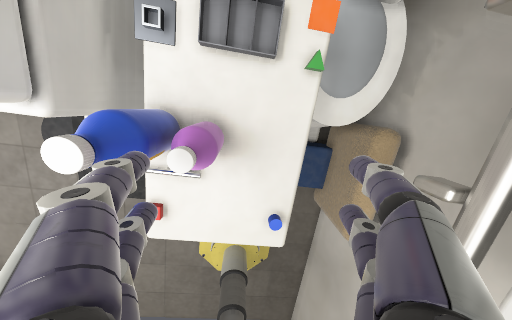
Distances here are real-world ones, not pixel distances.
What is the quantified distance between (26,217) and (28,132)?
2.115 feet

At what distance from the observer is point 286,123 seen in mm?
440

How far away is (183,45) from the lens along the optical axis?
38.0cm

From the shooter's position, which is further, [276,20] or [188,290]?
[188,290]

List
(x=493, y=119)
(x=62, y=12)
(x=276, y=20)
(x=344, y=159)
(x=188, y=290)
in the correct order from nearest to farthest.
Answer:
(x=276, y=20)
(x=62, y=12)
(x=493, y=119)
(x=344, y=159)
(x=188, y=290)

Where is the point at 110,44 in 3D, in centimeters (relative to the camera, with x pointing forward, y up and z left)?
(55.6, 35.5, 44.7)

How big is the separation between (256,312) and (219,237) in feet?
5.699

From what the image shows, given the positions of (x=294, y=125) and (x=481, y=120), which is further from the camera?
(x=481, y=120)

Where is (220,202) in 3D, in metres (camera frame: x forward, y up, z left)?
(0.485, -0.114, 0.095)

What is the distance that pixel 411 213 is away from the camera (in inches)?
3.39

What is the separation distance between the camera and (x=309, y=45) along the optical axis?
39.7 cm

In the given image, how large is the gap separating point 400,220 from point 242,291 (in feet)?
3.872

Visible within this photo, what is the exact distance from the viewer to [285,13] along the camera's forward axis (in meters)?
0.377

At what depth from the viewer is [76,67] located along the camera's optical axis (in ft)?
1.490

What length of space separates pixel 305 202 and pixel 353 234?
1.329m

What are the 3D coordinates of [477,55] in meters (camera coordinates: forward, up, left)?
(0.583, 0.337, -0.713)

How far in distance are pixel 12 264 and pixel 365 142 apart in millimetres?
990

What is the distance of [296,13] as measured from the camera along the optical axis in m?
0.379

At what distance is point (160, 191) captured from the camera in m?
0.464

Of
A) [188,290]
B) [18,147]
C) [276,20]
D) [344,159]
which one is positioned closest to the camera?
[276,20]

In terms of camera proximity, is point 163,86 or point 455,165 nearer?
point 163,86

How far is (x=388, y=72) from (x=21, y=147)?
6.967 feet

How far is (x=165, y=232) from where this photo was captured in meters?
0.497
